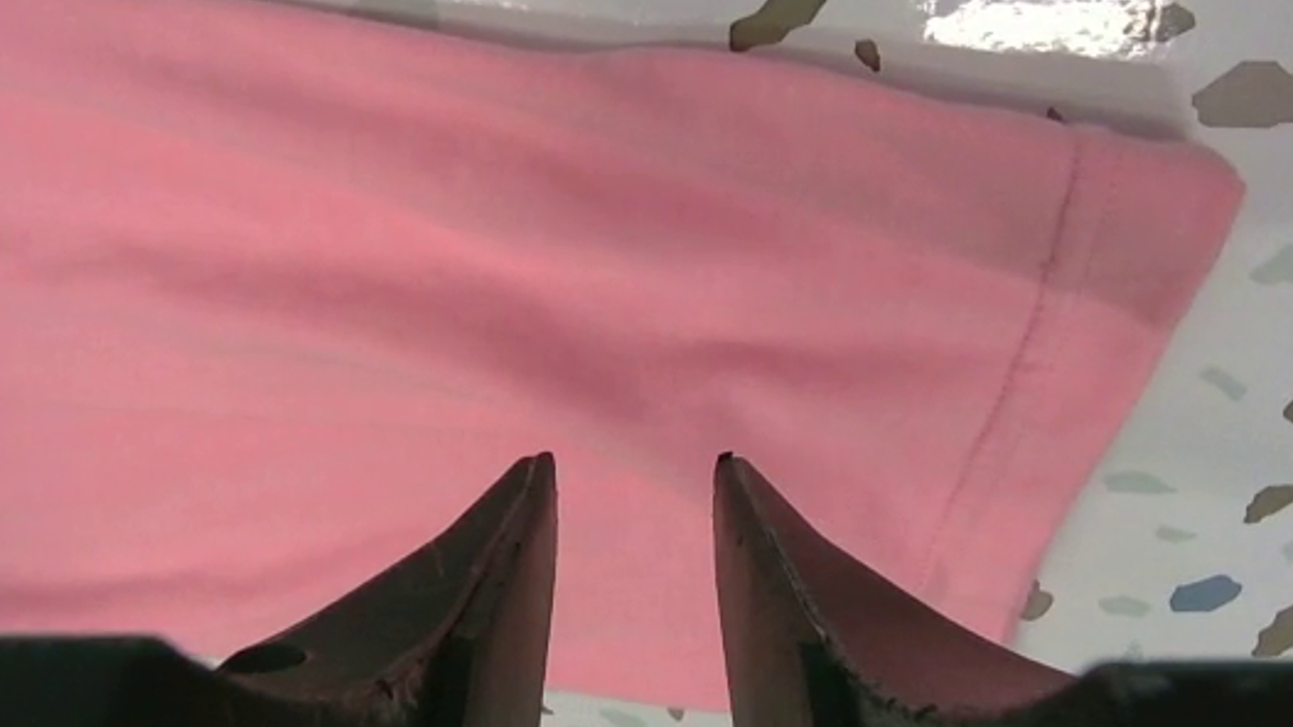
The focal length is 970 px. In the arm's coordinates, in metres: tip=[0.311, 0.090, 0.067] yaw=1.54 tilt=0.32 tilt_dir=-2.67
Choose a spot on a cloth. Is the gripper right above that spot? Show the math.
Cloth: pixel (220, 286)
Spot straight below the gripper: (681, 286)
Offset right in the image ~ -0.106 m
Offset up in the image ~ -0.009 m
Image right, in the arm's axes = (cos(yaw), sin(yaw)) = (cos(1.54), sin(1.54)) = (0.031, 1.000)
Image up, in the arm's axes = (-sin(yaw), cos(yaw)) = (-1.000, 0.031)
Move = offset right * image right + offset up * image up = -0.106 * (0.031, 1.000) + (-0.009) * (-1.000, 0.031) = (0.006, -0.106) m
Target = tip + move = (0.311, 0.090) + (0.006, -0.106) = (0.317, -0.016) m
Length of the move = sqrt(0.006**2 + (-0.106)**2) = 0.106 m
Lined up (within 0.02 m)? 0.106 >= 0.02, so no
